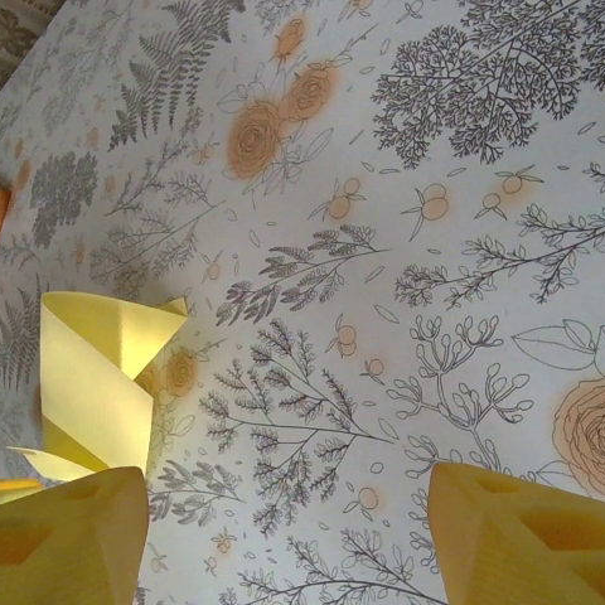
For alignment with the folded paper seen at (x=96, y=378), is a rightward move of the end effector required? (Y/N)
N
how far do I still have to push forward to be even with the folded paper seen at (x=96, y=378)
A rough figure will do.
approximately 6 inches
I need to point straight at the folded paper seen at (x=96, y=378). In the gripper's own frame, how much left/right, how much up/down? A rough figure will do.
4 inches left; 3 inches down
